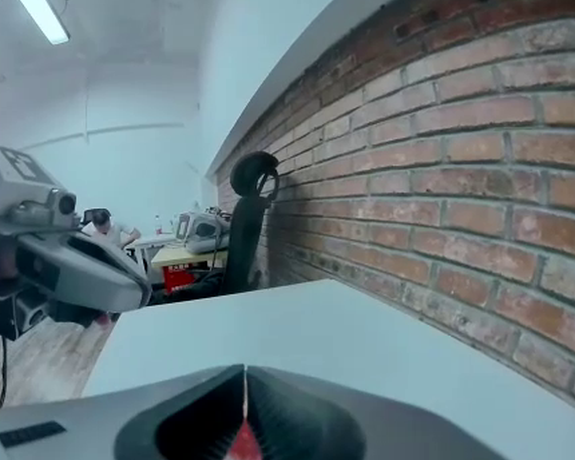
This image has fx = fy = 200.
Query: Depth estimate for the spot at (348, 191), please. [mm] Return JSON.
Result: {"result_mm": 574}
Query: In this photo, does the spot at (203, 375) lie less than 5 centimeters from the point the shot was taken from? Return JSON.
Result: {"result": false}
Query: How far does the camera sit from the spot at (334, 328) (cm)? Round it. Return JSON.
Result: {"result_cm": 36}
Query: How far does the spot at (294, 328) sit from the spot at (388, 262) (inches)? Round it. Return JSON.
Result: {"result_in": 11}
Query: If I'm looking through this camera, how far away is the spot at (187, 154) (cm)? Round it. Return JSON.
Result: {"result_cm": 220}
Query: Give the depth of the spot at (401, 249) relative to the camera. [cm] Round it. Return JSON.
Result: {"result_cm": 43}
